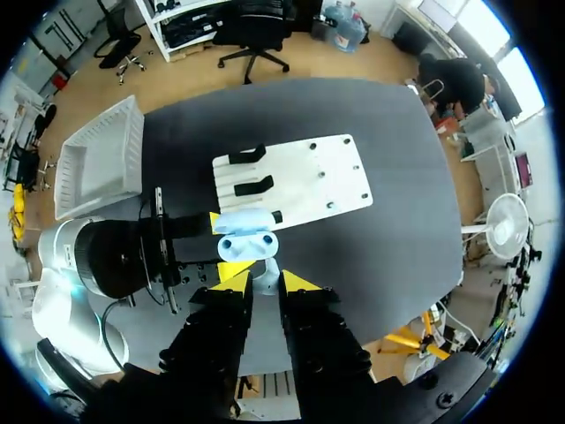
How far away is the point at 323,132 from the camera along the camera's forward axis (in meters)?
0.368

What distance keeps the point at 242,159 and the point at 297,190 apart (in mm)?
115

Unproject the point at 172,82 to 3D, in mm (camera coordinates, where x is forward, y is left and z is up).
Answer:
(1208, 873, 1083)

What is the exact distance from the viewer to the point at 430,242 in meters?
0.346

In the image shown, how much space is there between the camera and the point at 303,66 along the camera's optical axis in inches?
49.34

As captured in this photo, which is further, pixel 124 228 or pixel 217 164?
pixel 217 164

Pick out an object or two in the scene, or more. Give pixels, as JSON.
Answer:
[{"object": "pinched earbud", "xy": [266, 267]}]

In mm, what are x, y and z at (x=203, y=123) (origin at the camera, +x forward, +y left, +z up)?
(364, 150, 181)

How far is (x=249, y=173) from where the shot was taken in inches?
13.51

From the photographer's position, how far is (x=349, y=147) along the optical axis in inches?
14.18

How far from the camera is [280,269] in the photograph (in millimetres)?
328

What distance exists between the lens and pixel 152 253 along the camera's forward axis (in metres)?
0.154

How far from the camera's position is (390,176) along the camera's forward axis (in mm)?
362

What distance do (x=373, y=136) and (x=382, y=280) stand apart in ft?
1.078

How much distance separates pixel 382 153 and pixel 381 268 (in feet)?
0.855

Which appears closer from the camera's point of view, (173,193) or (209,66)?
(173,193)

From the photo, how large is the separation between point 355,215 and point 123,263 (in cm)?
37.2

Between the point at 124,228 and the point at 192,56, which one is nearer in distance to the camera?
the point at 124,228
